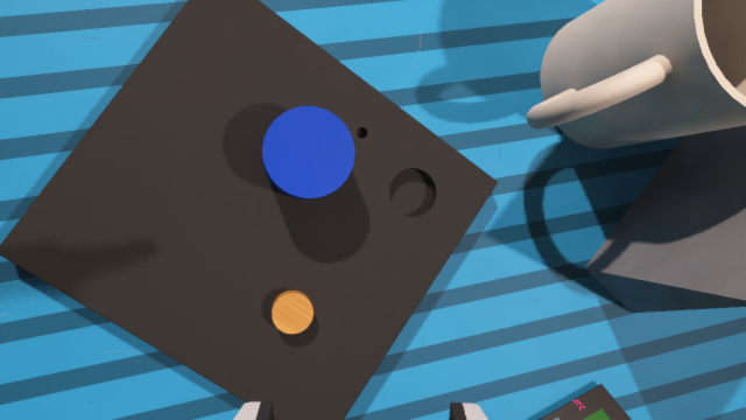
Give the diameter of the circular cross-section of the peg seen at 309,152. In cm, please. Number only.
3.6
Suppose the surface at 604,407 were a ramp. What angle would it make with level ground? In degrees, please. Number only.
47
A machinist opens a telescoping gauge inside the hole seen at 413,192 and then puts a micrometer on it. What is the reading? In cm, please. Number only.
2.3
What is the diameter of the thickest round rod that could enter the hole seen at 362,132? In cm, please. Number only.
0.5
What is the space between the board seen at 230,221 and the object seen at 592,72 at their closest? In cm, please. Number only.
3.0
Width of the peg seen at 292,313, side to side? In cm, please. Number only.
1.8
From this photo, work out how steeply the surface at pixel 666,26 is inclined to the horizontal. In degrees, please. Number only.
90
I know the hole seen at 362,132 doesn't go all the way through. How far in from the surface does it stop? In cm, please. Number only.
0.5
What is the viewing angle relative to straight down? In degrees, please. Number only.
12
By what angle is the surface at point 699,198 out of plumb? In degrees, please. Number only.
0
